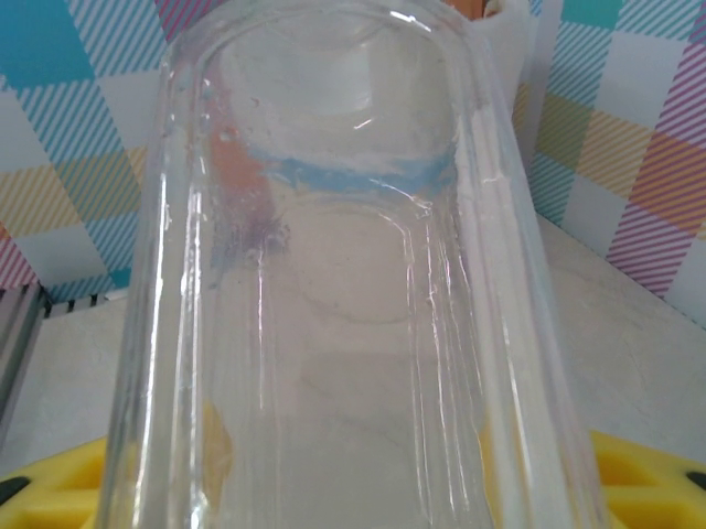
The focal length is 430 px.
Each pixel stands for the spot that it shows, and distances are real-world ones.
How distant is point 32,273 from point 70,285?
0.158 ft

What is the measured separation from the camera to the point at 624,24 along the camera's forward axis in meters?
0.471

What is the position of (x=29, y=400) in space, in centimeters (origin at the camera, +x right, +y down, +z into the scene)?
(-33.0, 14.0, 44.5)

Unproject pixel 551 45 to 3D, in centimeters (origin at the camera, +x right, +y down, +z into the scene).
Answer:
(27.2, -29.5, 57.4)

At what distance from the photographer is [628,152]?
1.660 feet

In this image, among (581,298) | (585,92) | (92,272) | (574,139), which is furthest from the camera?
(92,272)

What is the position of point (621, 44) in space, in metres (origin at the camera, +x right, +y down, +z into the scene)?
(0.306, -0.248, 0.480)

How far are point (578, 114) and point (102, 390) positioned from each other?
0.655m

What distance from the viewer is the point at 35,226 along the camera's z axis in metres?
0.564

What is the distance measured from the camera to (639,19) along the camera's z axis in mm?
456

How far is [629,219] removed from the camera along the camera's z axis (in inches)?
20.68

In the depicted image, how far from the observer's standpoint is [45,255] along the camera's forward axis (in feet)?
1.937

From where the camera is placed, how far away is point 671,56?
43.5cm

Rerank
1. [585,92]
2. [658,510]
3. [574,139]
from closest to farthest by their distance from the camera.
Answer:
[658,510], [585,92], [574,139]

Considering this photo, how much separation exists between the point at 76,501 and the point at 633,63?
23.68 inches

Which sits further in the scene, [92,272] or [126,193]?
[92,272]

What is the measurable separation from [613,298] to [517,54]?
1.001ft

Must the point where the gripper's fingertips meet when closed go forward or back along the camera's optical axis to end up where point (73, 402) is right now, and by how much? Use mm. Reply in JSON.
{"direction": "forward", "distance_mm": 345}

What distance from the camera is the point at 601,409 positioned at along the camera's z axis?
390mm

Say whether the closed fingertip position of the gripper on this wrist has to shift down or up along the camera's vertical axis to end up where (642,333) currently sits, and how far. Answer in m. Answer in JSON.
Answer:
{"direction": "down", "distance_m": 0.037}

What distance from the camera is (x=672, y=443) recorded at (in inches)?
14.25

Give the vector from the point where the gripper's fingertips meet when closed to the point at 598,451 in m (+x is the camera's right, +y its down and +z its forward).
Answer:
(0.039, -0.005, -0.024)

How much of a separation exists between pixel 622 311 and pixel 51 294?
0.754 meters

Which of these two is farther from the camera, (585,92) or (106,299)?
(106,299)

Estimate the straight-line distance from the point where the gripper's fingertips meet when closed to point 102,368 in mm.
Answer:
473

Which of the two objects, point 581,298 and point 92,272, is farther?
point 92,272

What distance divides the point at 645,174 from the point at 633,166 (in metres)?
0.018
